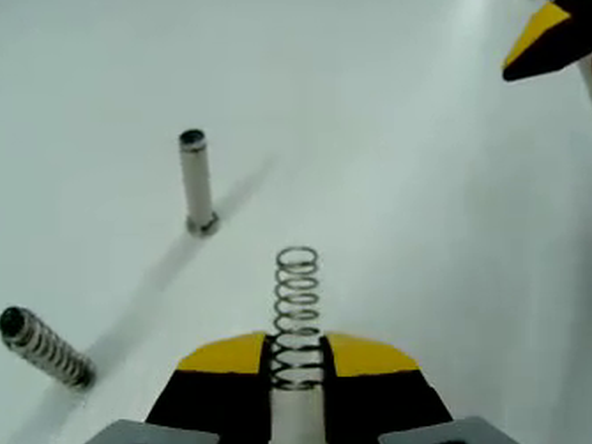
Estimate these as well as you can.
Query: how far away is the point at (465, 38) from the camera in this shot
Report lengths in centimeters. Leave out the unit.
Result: 39.9
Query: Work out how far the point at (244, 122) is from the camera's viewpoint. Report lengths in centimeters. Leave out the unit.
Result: 24.3
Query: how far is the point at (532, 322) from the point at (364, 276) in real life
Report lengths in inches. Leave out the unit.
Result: 3.9
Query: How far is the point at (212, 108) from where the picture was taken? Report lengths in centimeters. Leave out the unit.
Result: 24.9
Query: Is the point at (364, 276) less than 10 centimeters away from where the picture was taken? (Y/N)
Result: N.
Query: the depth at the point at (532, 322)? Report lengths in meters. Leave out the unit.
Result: 0.168
